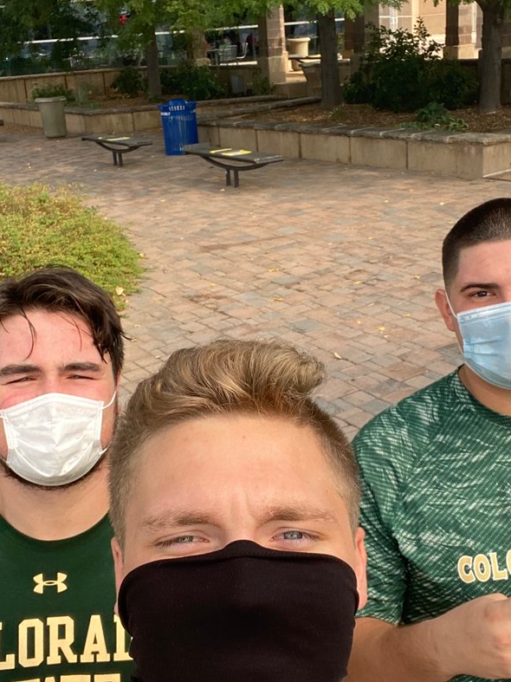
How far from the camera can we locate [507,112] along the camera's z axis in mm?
16942

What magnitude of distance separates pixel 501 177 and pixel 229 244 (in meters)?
5.22

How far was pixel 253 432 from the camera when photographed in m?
1.25

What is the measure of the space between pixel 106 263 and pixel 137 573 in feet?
27.1

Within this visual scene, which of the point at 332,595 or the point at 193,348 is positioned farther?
the point at 193,348

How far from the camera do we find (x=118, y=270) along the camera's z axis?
9161 mm

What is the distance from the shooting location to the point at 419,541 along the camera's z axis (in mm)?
1900

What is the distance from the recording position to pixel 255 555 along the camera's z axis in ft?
3.73

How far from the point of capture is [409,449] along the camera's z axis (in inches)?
78.3

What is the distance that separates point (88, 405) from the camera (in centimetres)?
222

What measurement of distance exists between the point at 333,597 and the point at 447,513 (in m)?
0.82

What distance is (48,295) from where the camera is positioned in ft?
7.36

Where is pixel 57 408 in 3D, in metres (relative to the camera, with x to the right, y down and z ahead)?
(-0.51, 0.17, 2.16)

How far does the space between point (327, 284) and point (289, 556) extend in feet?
24.6

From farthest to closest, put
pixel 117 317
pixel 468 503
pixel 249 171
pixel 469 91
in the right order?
pixel 469 91
pixel 249 171
pixel 117 317
pixel 468 503

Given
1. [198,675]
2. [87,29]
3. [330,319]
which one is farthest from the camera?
[87,29]

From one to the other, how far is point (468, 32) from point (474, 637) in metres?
27.2

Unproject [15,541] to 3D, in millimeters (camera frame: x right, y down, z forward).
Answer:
(-569, 474, 1990)

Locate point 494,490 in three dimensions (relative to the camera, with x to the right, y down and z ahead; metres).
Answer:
(0.55, 0.34, 1.94)

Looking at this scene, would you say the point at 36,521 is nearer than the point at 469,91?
Yes

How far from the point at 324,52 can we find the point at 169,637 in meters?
18.6

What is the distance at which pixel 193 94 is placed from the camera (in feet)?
81.0
